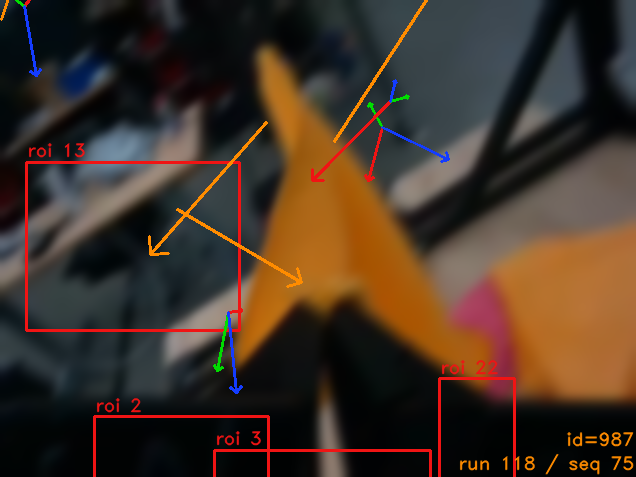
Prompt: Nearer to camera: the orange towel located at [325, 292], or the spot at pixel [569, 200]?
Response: orange towel located at [325, 292]

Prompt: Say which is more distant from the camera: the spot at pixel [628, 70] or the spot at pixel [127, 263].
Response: spot at pixel [127, 263]

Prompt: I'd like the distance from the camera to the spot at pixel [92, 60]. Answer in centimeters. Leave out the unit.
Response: 405

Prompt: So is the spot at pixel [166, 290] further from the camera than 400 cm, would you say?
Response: no

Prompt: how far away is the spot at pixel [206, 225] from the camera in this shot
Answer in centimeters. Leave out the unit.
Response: 229

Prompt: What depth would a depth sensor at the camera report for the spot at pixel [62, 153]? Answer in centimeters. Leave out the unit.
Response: 219

